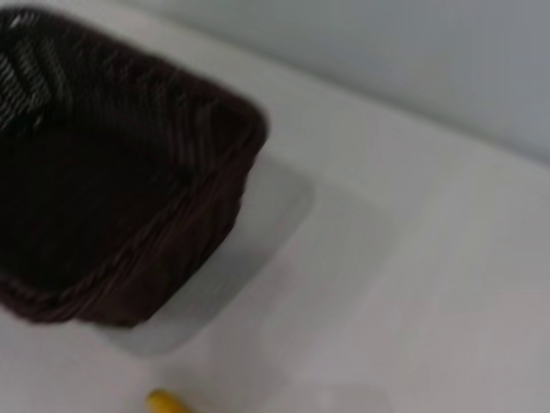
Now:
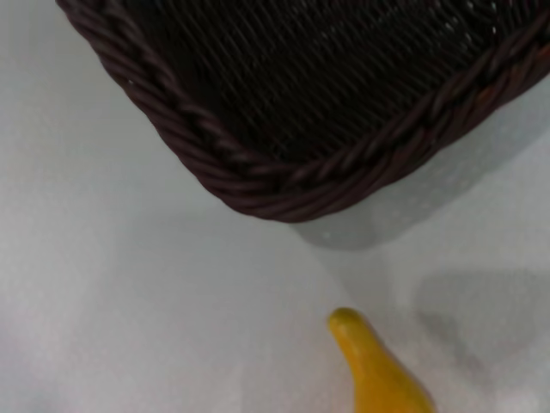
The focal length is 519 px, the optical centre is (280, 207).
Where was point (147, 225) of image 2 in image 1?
[30, 368]
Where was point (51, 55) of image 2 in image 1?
out of view
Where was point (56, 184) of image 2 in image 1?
out of view
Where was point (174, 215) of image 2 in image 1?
[50, 356]
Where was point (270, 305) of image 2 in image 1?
[124, 400]
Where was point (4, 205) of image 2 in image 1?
out of view
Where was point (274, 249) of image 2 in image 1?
[124, 360]
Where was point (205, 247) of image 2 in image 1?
[74, 372]
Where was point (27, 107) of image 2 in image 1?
out of view
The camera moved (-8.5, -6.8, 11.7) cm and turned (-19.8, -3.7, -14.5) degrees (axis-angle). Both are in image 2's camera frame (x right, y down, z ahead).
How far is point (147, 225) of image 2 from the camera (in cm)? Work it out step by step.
Match in image 1: (30, 368)
Lens distortion: small
With the camera's turn undone = (30, 368) rotated by (19.8, 3.7, 14.5) degrees = (67, 124)
Shift in y = 124 - 225 = -101 px
Pixels from centre = 124 - 207 = -83 px
Depth = (focal length × move down - pixels from centre × move ahead) / shift = (519 × (-6.8) - (-83) × 11.7) / (-101) = (-3529.2 - (-971.1)) / (-101) = -2558.1 / (-101) = 25.3 cm
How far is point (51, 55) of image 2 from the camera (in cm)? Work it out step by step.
Match in image 1: out of view, so can't triangulate
Estimated depth ≈ 27.6 cm
